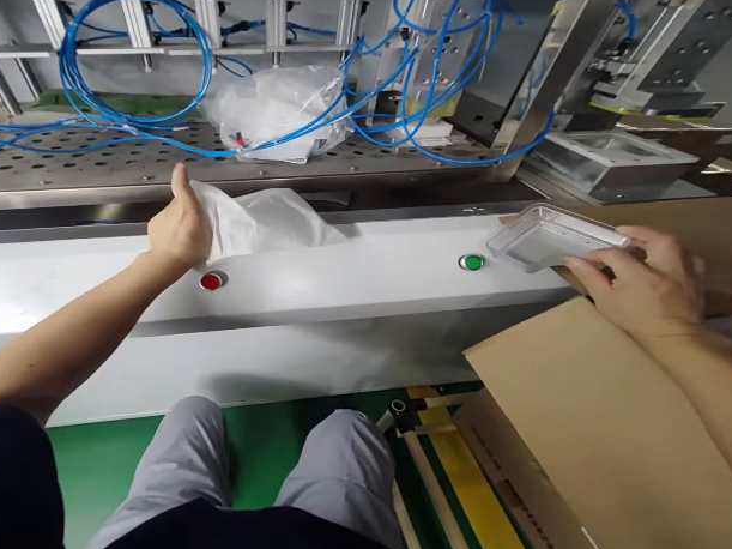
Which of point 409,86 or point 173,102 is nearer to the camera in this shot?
point 409,86

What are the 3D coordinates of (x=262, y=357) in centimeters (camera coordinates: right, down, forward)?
(-25.7, 26.8, 93.9)

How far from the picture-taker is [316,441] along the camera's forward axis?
2.522 feet

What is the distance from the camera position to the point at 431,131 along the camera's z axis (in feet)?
2.319

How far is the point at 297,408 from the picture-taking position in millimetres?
1323

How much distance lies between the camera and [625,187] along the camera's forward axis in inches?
27.89

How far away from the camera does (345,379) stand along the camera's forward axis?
1.139 meters

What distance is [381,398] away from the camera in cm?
143.1

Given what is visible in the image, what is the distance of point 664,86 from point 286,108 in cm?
56.0

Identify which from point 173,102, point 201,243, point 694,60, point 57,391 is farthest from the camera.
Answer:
point 173,102

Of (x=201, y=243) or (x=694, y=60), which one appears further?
(x=694, y=60)

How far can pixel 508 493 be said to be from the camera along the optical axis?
2.825 ft

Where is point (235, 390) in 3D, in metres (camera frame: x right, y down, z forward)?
(-0.365, 0.423, 1.058)

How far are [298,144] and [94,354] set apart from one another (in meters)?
0.517

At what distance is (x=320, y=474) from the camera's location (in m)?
0.686

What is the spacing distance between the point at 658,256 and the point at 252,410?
1.196 meters

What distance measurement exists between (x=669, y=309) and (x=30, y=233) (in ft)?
3.117

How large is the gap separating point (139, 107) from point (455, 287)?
84.3cm

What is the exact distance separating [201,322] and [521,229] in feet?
1.478

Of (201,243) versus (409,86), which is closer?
(201,243)

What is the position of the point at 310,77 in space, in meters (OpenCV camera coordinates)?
(-0.085, -0.424, 0.557)

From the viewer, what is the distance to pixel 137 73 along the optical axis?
853mm

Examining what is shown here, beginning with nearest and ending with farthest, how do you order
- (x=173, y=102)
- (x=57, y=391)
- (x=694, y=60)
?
1. (x=57, y=391)
2. (x=694, y=60)
3. (x=173, y=102)
